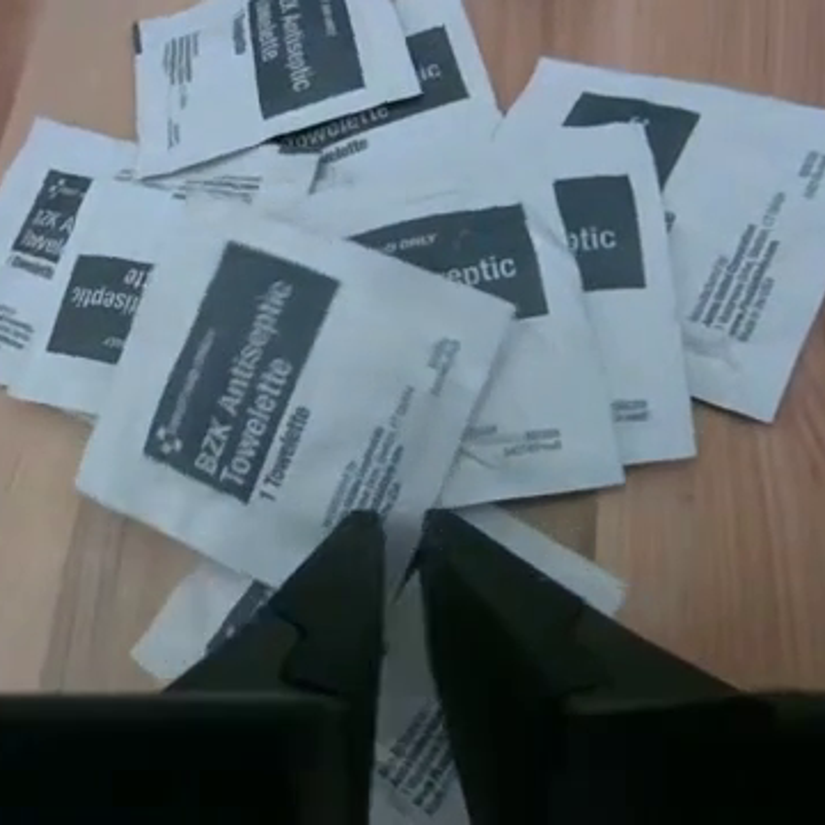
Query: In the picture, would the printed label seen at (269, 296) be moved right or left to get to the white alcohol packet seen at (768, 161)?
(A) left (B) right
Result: B
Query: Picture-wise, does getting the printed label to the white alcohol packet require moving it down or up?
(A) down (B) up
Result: B
